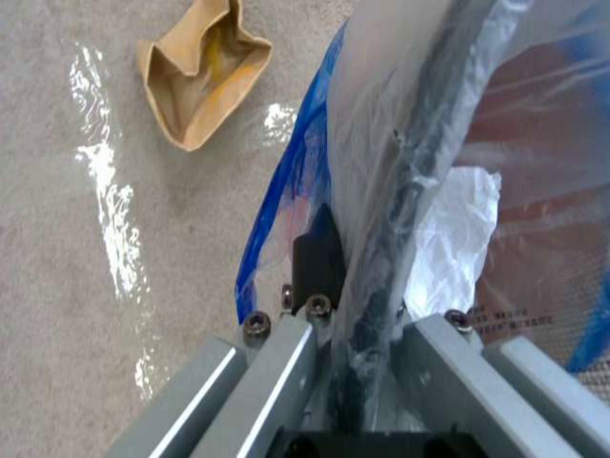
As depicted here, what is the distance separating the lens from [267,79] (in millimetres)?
437

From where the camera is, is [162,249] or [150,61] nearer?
[150,61]

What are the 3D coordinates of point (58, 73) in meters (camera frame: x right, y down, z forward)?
(-0.288, -0.135, 0.360)

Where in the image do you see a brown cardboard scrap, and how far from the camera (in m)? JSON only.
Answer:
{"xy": [197, 70], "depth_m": 0.361}

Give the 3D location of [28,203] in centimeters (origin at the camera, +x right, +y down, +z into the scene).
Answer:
(-31.8, -2.0, 35.4)

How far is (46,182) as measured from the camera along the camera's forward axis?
359 millimetres

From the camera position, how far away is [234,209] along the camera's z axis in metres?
0.43

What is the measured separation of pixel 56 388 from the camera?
0.37 m

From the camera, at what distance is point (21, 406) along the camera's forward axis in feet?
1.18

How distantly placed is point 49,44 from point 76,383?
0.30 metres

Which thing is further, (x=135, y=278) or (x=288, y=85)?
(x=288, y=85)

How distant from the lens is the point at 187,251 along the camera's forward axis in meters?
0.41

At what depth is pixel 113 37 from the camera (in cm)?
37.6

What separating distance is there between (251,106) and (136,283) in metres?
0.23

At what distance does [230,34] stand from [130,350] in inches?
12.79

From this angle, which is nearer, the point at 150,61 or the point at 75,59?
the point at 150,61

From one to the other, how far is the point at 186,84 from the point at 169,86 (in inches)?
0.83

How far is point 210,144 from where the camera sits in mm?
416
